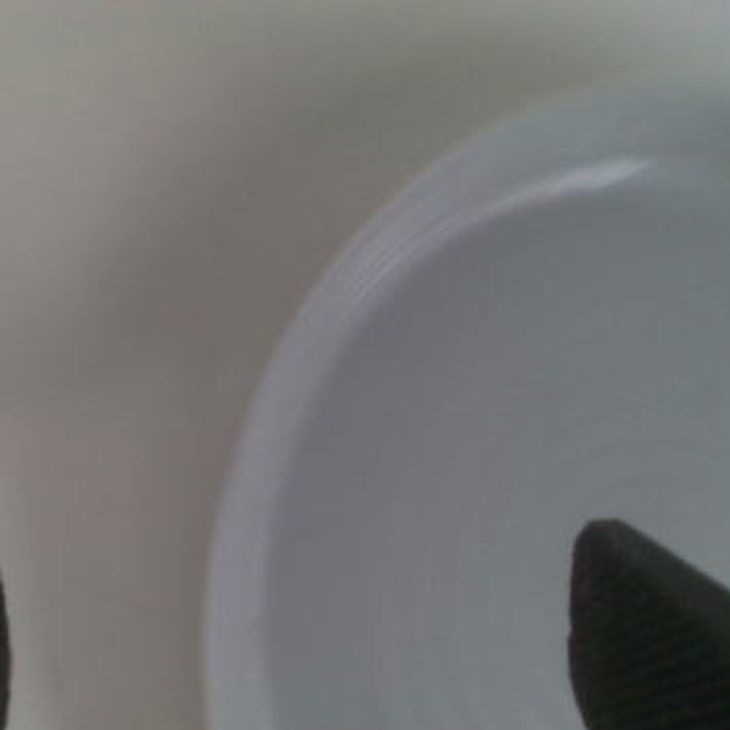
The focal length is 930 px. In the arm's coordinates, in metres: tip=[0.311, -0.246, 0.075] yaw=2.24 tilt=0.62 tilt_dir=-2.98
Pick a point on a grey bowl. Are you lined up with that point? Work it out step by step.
Grey bowl: pixel (593, 391)
Spot straight below the gripper: (198, 593)
Gap right in the image ~ 0.083 m
Gap up in the image ~ 0.037 m
Image right, in the arm's axes = (cos(yaw), sin(yaw)) = (cos(2.24), sin(2.24)) = (-0.620, 0.784)
Image up, in the arm's axes = (-sin(yaw), cos(yaw)) = (-0.784, -0.620)
Move = gap right * image right + gap up * image up = 0.083 * (-0.620, 0.784) + 0.037 * (-0.784, -0.620) = (-0.080, 0.042) m
New position = tip + move = (0.311, -0.246) + (-0.080, 0.042) = (0.231, -0.204) m
Distance to move = sqrt((-0.080)**2 + 0.042**2) = 0.090 m
Lined up (within 0.02 m)? 0.090 >= 0.02, so no
